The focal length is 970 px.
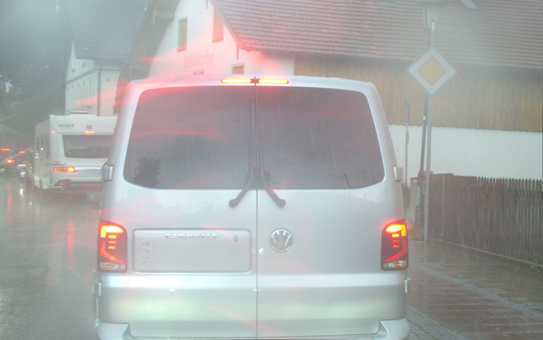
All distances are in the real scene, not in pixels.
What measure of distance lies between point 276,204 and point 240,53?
2958 centimetres

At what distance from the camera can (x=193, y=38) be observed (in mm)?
38880

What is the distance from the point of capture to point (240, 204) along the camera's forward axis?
5252 mm

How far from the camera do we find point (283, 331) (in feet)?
17.3

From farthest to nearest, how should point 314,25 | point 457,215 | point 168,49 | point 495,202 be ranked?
1. point 168,49
2. point 314,25
3. point 457,215
4. point 495,202

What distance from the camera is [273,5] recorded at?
112 feet

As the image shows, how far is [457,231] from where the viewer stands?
14.8 m

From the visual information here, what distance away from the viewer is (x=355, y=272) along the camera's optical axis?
17.4 ft

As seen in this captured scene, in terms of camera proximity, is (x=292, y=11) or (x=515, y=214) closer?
(x=515, y=214)

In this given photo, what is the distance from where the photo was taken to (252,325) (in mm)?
5229

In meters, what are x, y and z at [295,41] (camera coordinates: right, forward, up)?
(0.85, 32.28, 4.14)

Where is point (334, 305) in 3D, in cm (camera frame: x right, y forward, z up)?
(35, 527, -75)

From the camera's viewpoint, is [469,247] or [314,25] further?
[314,25]

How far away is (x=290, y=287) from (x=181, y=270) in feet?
1.96

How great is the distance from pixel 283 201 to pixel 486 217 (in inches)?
342

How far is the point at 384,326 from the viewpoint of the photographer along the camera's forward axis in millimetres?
5309

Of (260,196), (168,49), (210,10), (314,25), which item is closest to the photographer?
(260,196)

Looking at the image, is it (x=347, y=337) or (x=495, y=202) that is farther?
(x=495, y=202)

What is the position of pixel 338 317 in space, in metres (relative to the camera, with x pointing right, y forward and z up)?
(0.38, 5.30, -0.82)

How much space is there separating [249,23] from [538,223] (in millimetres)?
21769

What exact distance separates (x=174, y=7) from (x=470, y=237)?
27578mm

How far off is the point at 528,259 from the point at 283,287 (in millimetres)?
7587

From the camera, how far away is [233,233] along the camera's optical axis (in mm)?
5254
